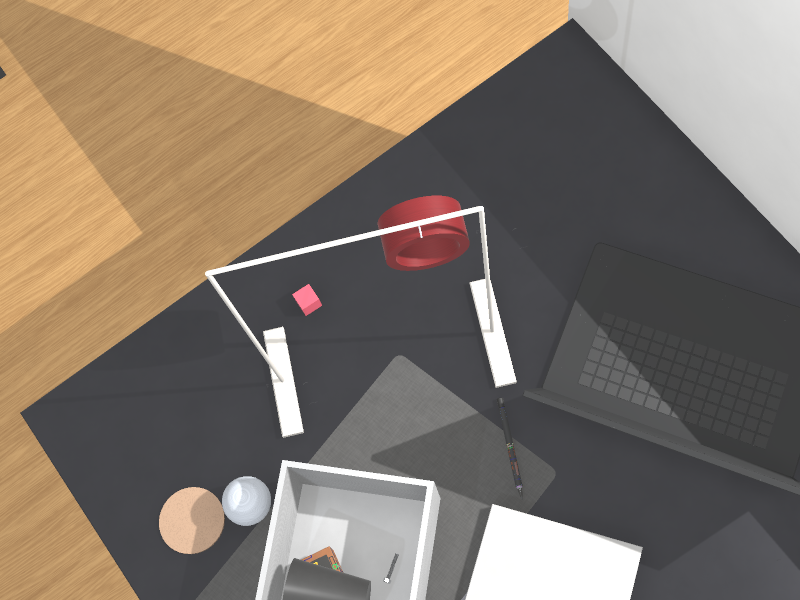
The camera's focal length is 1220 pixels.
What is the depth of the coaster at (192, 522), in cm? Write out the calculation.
True size ≈ 9.1 cm
Edge pixels: (192, 487), (192, 553)
Apparent size = 553 - 487 = 66 px
Depth = focal length × true size / apparent size = 1220 × 9.1 / 66 = 168.2 cm
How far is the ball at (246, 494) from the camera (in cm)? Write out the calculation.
True size ≈ 6.5 cm
Edge pixels: (246, 476), (246, 525)
Apparent size = 525 - 476 = 49 px
Depth = focal length × true size / apparent size = 1220 × 6.5 / 49 = 161.8 cm
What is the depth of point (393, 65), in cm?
270.9
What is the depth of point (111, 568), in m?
2.395
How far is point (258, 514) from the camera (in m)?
1.641
